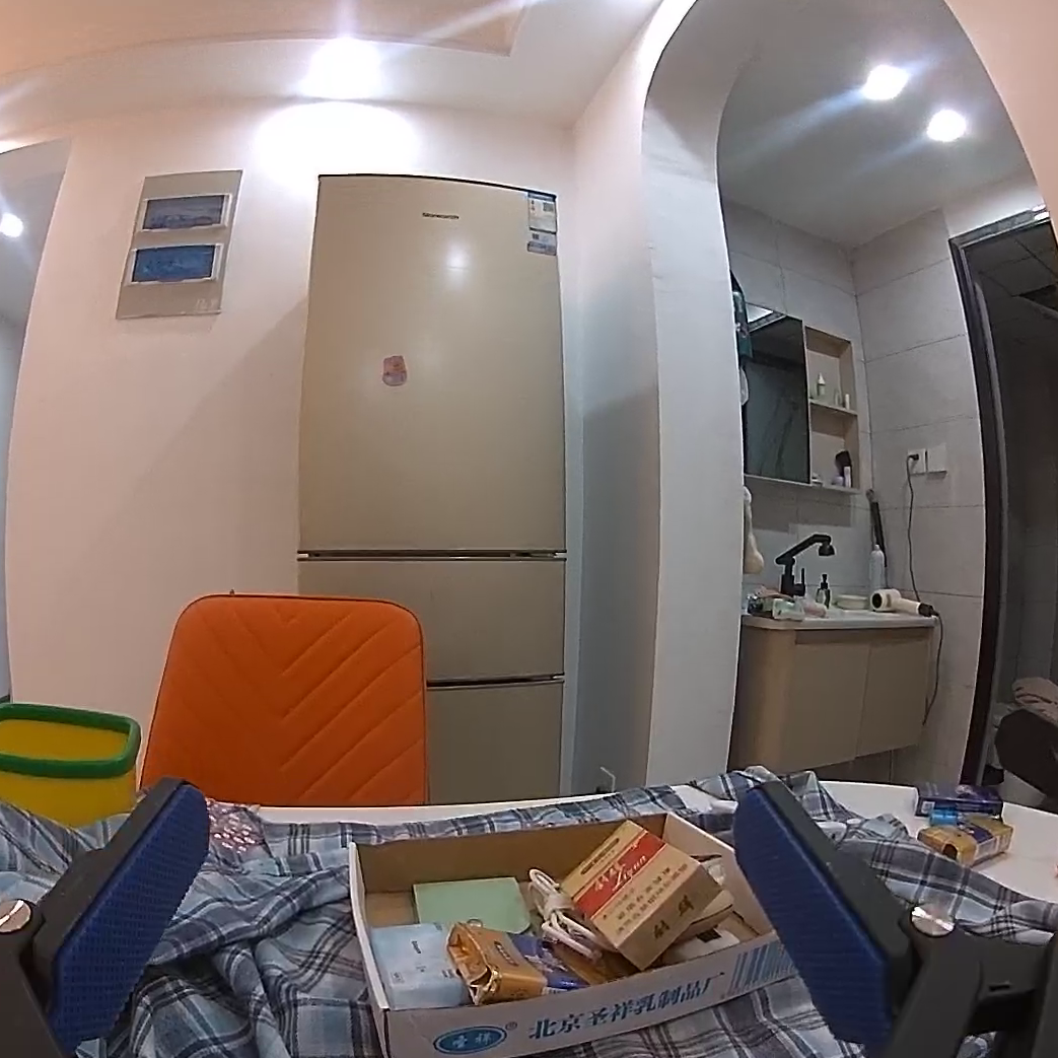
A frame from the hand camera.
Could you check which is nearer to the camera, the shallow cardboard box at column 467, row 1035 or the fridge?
the shallow cardboard box

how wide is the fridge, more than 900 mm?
nope

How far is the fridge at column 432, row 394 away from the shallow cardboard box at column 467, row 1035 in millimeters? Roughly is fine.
roughly 1105 mm

